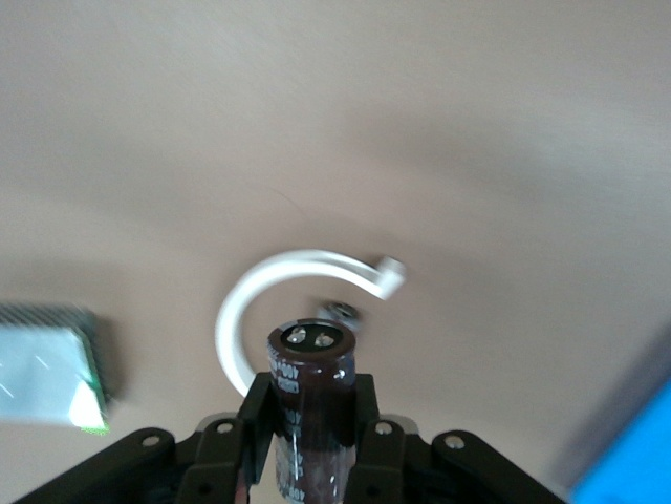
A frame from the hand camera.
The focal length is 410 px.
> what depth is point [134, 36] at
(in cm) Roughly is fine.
It's 28 cm away.
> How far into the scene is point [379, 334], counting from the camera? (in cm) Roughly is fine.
Roughly 36 cm from the viewpoint.
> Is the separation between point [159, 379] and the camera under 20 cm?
No.
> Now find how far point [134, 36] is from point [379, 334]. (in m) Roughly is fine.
About 0.29 m.
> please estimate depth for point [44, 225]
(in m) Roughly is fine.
Roughly 0.33 m.
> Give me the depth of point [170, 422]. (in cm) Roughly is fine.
41 cm from the camera.
